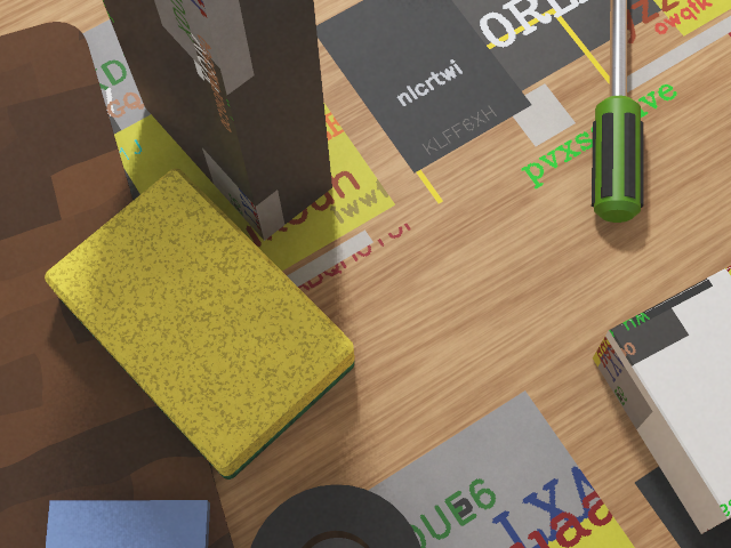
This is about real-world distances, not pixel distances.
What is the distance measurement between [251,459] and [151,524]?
1.79 inches

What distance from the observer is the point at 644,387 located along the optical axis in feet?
1.444

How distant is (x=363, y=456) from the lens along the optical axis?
47.2cm

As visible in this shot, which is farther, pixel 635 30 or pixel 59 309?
pixel 635 30

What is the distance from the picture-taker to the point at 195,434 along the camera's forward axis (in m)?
0.447

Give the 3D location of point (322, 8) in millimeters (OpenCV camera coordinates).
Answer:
(-20, -122, 545)

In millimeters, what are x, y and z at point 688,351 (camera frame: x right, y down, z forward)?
(122, 29, 444)

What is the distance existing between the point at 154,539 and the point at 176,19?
19.9 centimetres

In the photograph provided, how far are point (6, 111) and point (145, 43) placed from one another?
4.72 inches

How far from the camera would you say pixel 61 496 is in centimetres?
46.6

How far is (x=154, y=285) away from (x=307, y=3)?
0.145 metres

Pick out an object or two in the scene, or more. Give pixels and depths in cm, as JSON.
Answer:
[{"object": "sponge", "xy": [202, 321], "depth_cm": 46.3}, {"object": "screwdriver", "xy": [617, 135], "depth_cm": 49.8}]

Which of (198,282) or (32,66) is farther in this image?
(32,66)

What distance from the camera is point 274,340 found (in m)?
0.460

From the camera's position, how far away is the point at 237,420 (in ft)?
1.473

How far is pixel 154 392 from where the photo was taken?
0.453 m

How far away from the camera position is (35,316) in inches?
19.39
